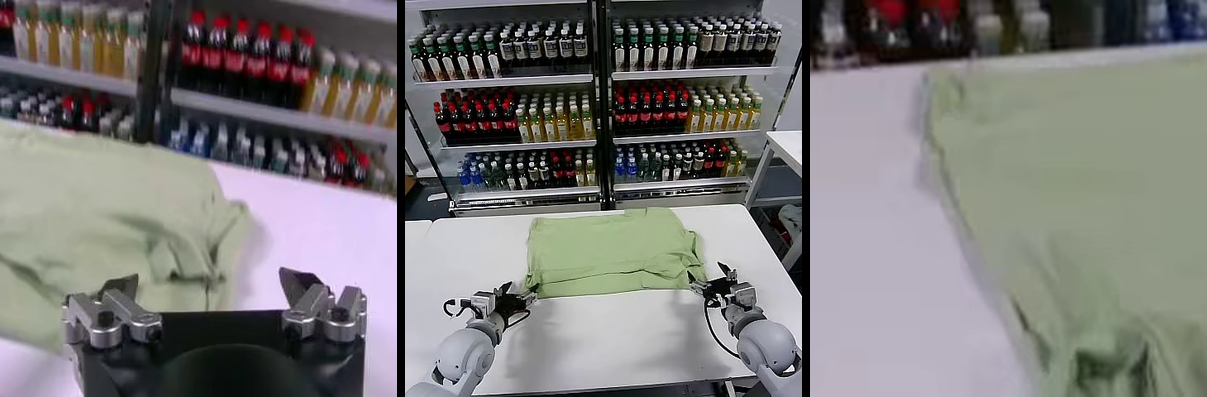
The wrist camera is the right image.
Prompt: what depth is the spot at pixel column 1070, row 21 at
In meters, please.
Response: 1.216 meters

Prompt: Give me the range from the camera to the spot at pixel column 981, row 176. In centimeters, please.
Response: 37.2 centimeters

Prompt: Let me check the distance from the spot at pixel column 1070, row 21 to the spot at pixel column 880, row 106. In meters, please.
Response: 0.824 meters

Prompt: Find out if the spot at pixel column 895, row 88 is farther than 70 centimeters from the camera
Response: no

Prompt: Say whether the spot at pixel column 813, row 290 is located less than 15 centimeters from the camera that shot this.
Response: no

